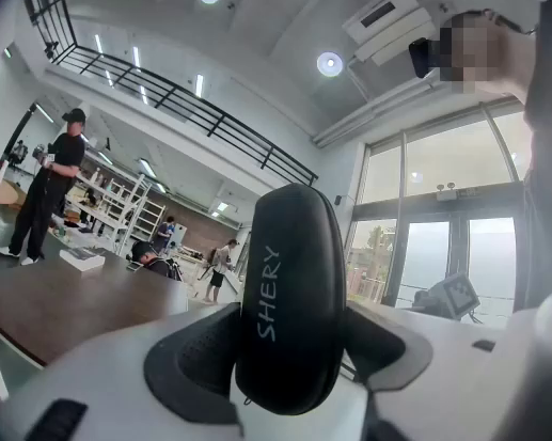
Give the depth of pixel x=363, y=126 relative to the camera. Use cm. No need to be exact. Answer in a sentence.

Pixel x=363, y=126 lies at roughly 307 cm from the camera.

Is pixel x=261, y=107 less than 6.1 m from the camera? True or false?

True

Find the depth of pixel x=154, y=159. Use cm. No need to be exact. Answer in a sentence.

Measured from the camera, pixel x=154, y=159 is 362 cm away.

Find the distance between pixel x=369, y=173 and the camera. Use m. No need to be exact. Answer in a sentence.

Pixel x=369, y=173 lies at roughly 2.92 m from the camera.

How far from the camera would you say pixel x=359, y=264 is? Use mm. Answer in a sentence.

Pixel x=359, y=264 is at a depth of 2343 mm.

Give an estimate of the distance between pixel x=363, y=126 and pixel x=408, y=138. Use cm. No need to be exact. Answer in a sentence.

The actual distance between pixel x=363, y=126 and pixel x=408, y=138 is close to 106 cm.

